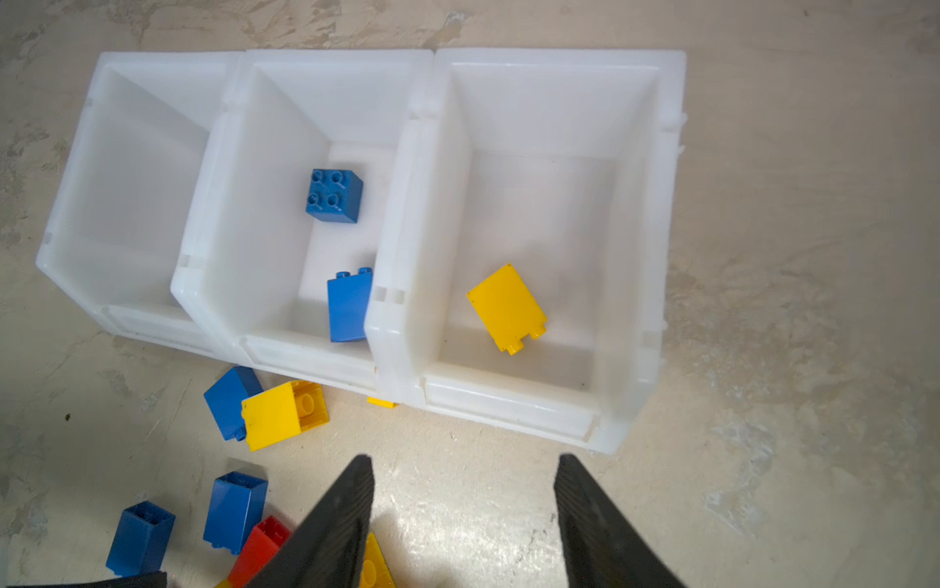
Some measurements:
If the robot shifts sideways to the camera's left, does it go toward or away from the dark blue lego seen at (142, 535)? Return JSON. -> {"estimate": "toward"}
If the dark blue lego seen at (142, 535) were pulled directly toward the small yellow lego seen at (504, 303), would it move to the right or left in the image? Return JSON. -> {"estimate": "right"}
If the gripper moved sideways into the blue brick seen at (236, 505), which side of the gripper, left or right, would trail behind the contact, as the camera sees it? Return JSON. -> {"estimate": "right"}
Which side of the frame, left or right, would you cut away to lose the small yellow lego seen at (504, 303) while keeping the blue brick seen at (236, 505)? Return JSON. -> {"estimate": "right"}
